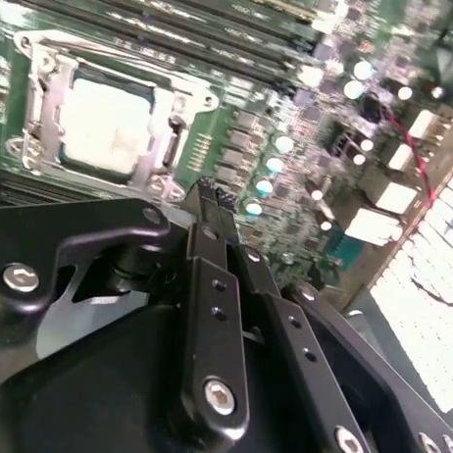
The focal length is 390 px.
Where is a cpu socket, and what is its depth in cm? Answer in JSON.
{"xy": [112, 113], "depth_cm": 19.7}
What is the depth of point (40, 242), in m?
0.082
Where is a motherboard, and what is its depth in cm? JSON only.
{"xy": [3, 102], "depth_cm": 20.3}
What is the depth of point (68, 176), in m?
0.222
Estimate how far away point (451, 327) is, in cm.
15.8
